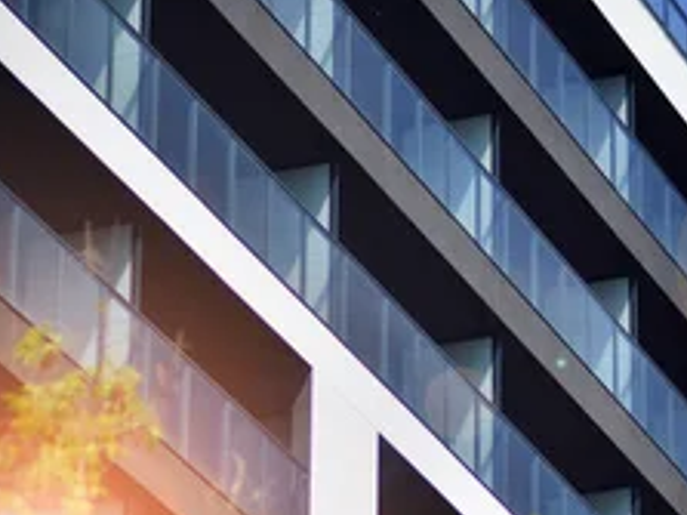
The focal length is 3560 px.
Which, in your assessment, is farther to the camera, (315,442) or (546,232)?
(546,232)

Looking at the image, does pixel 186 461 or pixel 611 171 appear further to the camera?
pixel 611 171

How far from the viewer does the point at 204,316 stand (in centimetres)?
3704

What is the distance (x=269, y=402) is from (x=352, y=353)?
1.12m

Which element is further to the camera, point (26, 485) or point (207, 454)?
point (207, 454)

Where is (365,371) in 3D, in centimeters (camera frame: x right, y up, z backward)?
(24, -125, -3904)

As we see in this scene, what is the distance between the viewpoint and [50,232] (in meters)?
33.3

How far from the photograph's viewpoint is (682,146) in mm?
51019

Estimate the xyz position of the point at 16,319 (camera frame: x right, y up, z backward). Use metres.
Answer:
(-2.94, -0.56, -32.37)

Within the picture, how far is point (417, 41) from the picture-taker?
4359 centimetres

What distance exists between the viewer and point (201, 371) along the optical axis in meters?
36.2

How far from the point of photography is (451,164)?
42.7 m

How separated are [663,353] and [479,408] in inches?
353

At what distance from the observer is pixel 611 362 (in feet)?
153

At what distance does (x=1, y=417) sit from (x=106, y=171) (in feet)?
8.88

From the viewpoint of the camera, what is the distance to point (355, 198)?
40764mm

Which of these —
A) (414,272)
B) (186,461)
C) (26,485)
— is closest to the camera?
(26,485)

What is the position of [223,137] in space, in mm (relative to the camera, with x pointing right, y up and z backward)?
(-1237, 1239, -36920)

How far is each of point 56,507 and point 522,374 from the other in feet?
73.1

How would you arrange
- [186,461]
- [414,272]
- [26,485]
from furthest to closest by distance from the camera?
[414,272]
[186,461]
[26,485]

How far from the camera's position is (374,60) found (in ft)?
135

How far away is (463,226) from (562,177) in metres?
3.89

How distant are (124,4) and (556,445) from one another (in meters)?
11.9
